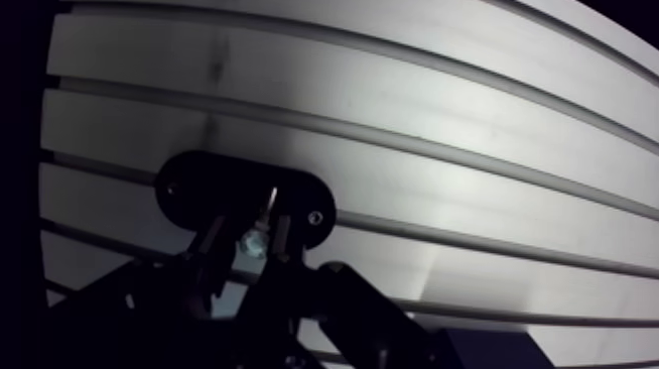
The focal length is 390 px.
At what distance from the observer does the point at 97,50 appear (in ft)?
0.636

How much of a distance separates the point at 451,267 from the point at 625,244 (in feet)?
0.507

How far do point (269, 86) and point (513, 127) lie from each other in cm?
14.5

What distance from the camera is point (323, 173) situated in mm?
215

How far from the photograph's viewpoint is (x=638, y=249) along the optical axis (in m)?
0.236

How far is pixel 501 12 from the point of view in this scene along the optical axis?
0.648 feet

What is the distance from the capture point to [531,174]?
0.226m

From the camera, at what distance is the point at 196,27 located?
19.5 centimetres

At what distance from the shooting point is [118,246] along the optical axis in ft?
0.745

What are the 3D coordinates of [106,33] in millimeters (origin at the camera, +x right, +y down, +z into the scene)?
(-134, -92, 192)

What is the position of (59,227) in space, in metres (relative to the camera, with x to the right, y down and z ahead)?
(-0.190, 0.029, 0.223)

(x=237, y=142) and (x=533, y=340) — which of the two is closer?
(x=237, y=142)

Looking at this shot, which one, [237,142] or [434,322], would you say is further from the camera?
[434,322]

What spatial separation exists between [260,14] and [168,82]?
64 millimetres

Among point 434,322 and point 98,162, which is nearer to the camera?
point 98,162

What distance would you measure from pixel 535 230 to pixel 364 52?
0.156 meters

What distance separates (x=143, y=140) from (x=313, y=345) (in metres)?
0.168

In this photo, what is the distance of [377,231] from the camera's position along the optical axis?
228mm

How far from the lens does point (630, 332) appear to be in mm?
255

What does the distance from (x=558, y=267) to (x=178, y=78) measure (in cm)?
27.7

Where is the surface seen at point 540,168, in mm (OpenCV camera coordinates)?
(134, -11, 218)
